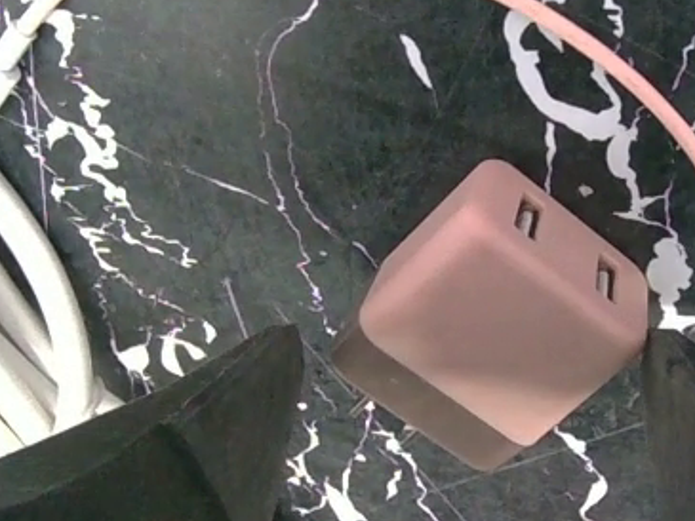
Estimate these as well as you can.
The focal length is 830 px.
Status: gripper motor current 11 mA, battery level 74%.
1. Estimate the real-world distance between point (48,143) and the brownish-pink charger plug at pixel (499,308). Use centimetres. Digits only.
10.2
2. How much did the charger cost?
I can't tell the charger's price from the photo.
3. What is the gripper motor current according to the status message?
The gripper motor current is 11 mA.
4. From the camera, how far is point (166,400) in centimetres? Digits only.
11.4
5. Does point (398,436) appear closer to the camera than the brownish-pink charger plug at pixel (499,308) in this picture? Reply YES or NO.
NO
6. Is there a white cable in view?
Yes, there is.
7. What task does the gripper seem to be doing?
It seems to be picking up or putting down a small block-shaped charger.
